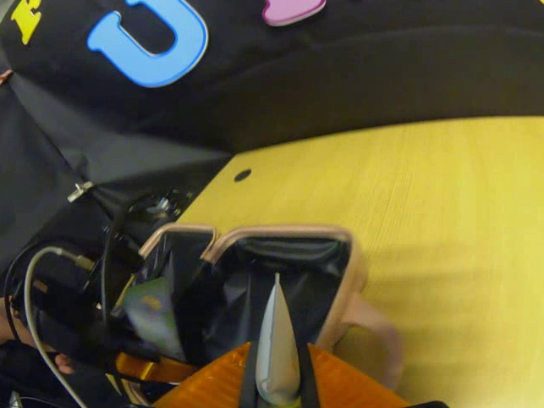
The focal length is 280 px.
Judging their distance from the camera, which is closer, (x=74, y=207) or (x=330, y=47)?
(x=330, y=47)

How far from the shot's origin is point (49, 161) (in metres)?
0.622

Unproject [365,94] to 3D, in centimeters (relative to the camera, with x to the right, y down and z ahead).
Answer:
(19.6, -26.7, 50.5)

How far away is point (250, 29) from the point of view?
0.422 m

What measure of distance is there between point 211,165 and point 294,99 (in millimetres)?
396

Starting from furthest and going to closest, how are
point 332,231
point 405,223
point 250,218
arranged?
1. point 250,218
2. point 405,223
3. point 332,231

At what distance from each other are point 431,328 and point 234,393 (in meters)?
0.256

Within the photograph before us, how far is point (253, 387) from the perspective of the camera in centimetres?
8.2

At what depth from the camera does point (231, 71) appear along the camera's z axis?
1.731ft

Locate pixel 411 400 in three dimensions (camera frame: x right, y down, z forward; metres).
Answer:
(0.143, 0.222, 0.174)

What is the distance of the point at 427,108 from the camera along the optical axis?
0.482 meters

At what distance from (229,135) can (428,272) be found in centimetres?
61.4

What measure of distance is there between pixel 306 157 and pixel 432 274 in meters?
0.432

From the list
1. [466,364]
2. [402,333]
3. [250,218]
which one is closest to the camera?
[466,364]

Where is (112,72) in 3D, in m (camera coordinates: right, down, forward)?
(-0.429, -0.417, 0.553)

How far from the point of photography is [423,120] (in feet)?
1.707

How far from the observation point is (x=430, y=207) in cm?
36.0

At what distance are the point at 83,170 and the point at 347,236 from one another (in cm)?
82.9

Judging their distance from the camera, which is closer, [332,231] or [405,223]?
[332,231]

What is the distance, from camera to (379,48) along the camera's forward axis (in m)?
0.394

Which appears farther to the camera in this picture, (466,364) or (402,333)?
(402,333)

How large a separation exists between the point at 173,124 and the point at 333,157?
1.503ft

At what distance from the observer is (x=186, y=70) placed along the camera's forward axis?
0.538m
